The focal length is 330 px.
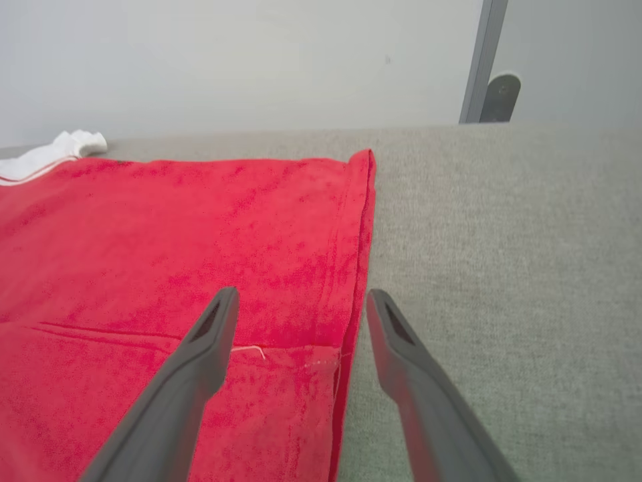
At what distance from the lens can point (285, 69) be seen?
41.5 centimetres

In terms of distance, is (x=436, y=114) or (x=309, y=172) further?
(x=436, y=114)

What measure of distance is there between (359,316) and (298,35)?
13.86 inches

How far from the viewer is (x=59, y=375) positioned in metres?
0.163

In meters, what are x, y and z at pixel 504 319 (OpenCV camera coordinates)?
(0.087, 0.037, 0.162)

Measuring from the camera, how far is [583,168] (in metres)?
0.208

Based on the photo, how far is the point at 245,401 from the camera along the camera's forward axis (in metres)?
0.145

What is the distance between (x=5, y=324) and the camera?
0.621 ft

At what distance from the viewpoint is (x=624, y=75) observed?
0.414m

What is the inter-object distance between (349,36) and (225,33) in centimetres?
14.9

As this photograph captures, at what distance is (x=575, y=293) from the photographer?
0.165 meters

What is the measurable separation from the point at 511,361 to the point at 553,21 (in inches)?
16.54

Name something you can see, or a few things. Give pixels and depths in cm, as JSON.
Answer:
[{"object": "metal post", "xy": [476, 61], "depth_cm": 38.9}, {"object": "garment", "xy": [138, 234], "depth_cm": 23.0}]

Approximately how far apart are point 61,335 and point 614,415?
275mm

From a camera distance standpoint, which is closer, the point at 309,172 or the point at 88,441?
the point at 88,441

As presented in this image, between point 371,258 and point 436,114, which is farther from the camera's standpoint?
point 436,114

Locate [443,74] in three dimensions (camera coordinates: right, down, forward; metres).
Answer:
(0.145, -0.199, 0.399)

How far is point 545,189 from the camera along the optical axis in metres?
0.202
